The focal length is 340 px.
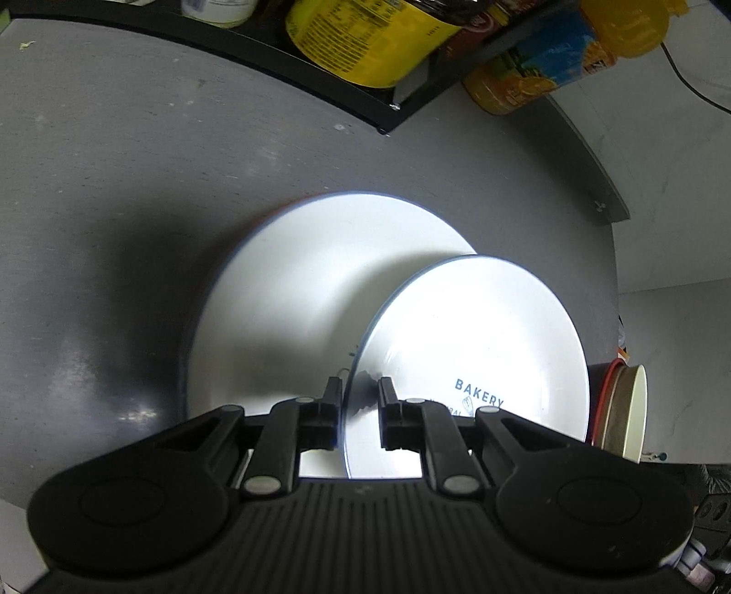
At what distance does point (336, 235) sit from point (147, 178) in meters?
0.109

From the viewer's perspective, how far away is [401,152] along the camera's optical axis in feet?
0.809

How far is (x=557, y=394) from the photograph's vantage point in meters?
0.205

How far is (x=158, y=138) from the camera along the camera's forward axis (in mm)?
152

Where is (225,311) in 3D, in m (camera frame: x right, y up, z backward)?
(-0.057, -0.002, -0.137)

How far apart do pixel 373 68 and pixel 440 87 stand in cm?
4.4

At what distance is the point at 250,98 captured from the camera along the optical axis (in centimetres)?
18.3

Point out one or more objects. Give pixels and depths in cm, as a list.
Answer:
- larger white plate (293, 293): 15.8 cm
- grey table (114, 206): 13.9 cm

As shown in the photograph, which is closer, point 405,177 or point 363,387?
point 363,387

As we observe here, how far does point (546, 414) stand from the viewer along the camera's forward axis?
0.206 meters

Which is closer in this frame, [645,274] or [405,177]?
[405,177]

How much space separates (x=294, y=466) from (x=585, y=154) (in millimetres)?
582

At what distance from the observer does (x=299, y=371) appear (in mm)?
164

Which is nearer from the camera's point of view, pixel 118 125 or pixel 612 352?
pixel 118 125

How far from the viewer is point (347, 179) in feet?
0.712

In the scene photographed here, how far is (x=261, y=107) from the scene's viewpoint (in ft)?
0.613

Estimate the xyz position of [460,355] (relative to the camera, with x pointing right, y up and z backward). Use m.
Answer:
(0.058, -0.028, -0.195)

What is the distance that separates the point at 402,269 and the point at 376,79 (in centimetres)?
13.1
